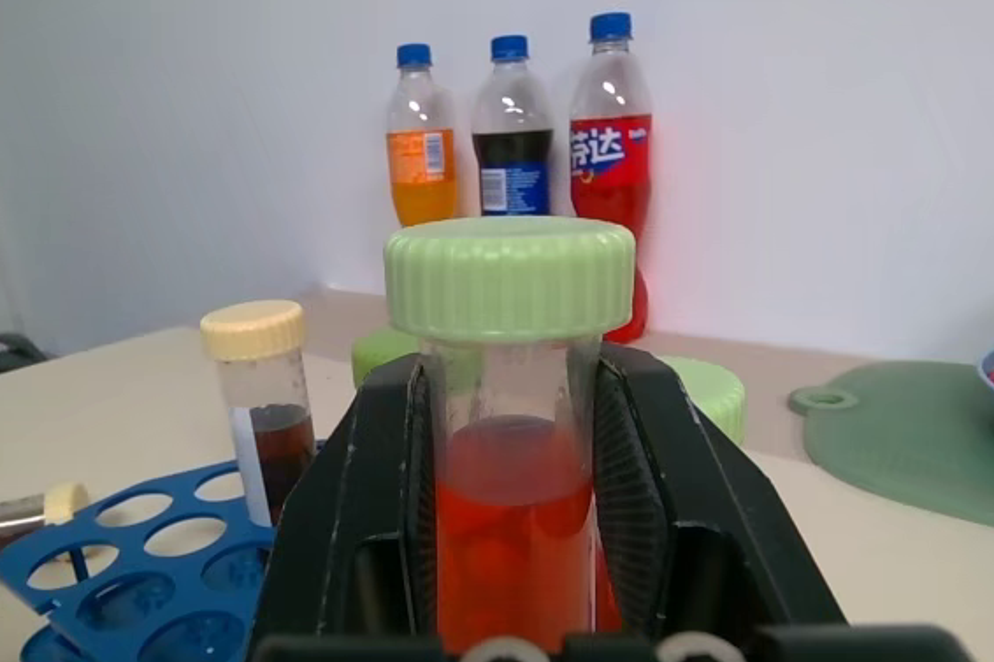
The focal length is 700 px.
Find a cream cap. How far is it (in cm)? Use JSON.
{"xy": [260, 329], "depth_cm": 21.8}
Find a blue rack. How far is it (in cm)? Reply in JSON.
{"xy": [143, 641], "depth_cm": 18.5}
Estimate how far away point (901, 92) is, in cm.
44.0
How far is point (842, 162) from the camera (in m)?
0.472
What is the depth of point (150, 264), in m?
1.047
